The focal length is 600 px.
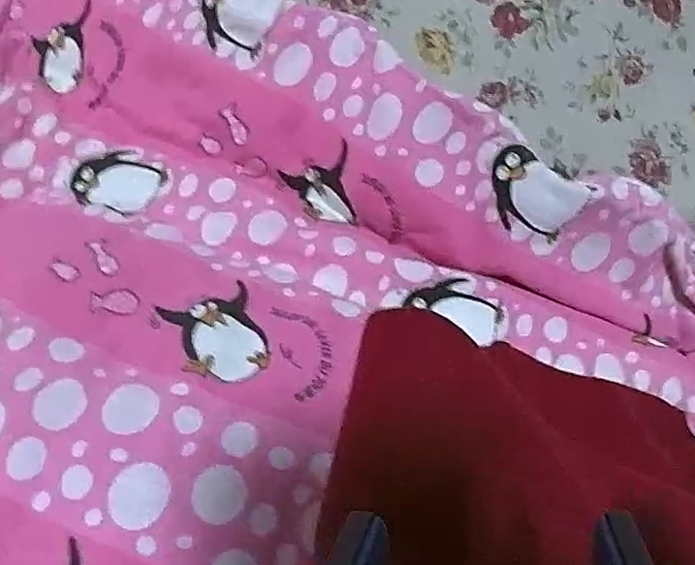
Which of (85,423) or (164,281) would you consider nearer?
(85,423)

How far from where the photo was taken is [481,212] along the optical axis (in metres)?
0.297

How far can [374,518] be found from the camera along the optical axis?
11.5cm

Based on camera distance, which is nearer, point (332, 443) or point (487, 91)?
point (332, 443)

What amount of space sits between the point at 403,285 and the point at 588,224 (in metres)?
0.100

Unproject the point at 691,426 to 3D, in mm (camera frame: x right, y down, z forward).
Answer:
(184, 76, 276)

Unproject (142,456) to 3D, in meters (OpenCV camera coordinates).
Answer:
(-0.067, 0.052, 0.178)

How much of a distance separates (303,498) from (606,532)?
109 millimetres

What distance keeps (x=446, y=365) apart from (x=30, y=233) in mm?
197

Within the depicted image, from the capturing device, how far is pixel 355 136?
1.007 feet

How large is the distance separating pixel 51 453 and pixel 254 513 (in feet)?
0.226

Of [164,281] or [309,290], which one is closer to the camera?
[164,281]

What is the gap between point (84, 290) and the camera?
0.228 metres

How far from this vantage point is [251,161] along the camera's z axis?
0.324m

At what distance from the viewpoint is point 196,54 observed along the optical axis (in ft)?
1.023

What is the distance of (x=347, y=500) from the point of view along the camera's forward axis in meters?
0.162

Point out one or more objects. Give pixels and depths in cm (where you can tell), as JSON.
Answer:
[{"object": "pink penguin-print blanket", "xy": [8, 325], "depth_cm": 20.0}, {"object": "floral bedspread", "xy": [687, 44], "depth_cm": 31.0}, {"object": "small dark red garment", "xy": [590, 498]}]

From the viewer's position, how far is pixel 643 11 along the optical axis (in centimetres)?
30.6
